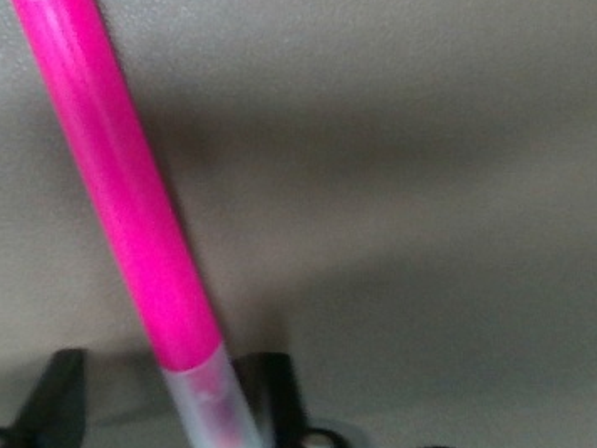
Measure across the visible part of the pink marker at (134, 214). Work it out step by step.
True size ≈ 1.4 cm
Edges: (103, 227), (169, 201)
Size in the image = √((169 − 103)² + (227 − 201)²) = 71 px
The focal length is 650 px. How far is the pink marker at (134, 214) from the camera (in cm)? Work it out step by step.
Depth = focal length × true size / size in the image = 650 × 1.4 / 71 = 12.8 cm
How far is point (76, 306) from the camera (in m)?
0.150
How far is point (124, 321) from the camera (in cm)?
15.1
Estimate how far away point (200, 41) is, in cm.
13.9
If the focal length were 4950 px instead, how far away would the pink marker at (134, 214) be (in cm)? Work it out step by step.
Depth = focal length × true size / size in the image = 4950 × 1.4 / 71 = 97.6 cm
